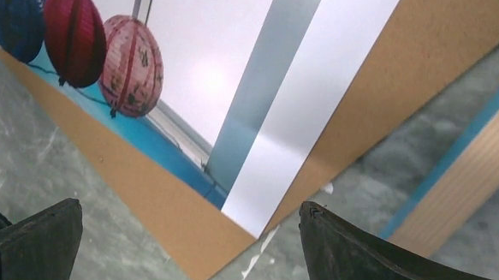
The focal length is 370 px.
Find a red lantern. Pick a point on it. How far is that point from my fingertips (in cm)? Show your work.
Where the fingertips would meet: pixel (189, 207), depth ~ 14.9 cm
Red lantern: pixel (129, 82), depth ~ 22.3 cm
Forward = object depth - fingertip depth = 22.3 - 14.9 = 7.4 cm
Right of the fingertips ~ -3.9 cm
Down from the fingertips ~ -6.5 cm
Straight-line distance = sqrt(forward**2 + right**2 + down**2) = sqrt(7.4**2 + (-3.9)**2 + (-6.5)**2) = 10.6 cm
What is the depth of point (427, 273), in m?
0.076
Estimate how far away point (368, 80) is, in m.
0.149
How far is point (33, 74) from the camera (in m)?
0.277
